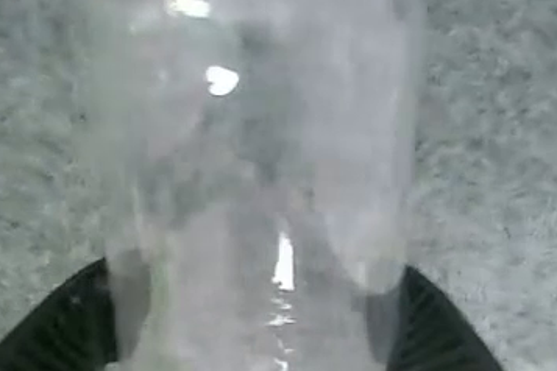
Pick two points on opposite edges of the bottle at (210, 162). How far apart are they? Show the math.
Actual span ~ 6.6 cm
Opposite edges: (100, 162), (411, 162)
Span in pixels = 411 - 100 = 311 px
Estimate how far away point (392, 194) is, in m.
0.153
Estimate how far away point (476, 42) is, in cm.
15.0
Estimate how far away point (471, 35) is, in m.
0.149
